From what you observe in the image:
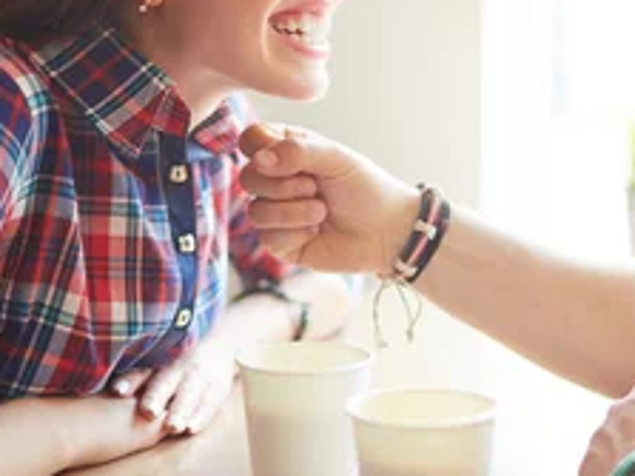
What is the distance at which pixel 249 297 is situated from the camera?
1713mm

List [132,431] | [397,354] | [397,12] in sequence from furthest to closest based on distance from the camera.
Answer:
[397,12]
[397,354]
[132,431]

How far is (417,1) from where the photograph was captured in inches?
91.1

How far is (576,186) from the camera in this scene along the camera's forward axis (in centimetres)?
254

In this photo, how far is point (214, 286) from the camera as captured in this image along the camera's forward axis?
1571 mm

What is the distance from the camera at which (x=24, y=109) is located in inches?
51.1

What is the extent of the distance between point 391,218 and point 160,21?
31 centimetres

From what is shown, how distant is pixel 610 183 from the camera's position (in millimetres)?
2532

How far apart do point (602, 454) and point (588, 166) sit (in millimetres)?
1443

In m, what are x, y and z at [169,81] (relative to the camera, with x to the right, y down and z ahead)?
(-0.14, -0.15, 1.46)

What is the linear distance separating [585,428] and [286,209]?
0.38 m

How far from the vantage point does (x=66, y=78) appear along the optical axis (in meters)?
1.39

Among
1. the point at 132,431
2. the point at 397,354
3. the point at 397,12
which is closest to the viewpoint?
the point at 132,431

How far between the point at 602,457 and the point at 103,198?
527 mm

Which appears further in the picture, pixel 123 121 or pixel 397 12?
pixel 397 12

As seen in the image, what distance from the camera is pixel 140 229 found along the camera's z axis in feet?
4.69

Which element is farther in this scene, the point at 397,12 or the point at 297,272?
the point at 397,12

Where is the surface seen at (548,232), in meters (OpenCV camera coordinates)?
(0.39, -0.01, 2.54)

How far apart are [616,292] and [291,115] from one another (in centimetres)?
99

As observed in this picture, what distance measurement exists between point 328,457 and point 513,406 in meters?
0.39

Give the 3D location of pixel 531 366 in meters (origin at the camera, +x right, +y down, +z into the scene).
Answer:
(0.23, 0.14, 1.63)

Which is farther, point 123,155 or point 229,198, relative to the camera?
point 229,198

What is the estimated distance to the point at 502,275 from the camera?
1546 millimetres
